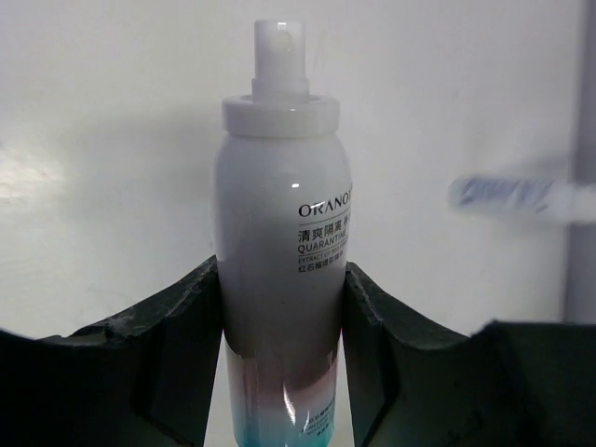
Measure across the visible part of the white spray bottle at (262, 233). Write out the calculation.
True size: about 3.9 cm
Edge pixels: (215, 233), (347, 233)
Apparent size = 347 - 215 = 132 px
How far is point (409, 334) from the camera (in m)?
0.073
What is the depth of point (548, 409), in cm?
3.0
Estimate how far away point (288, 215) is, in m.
0.094
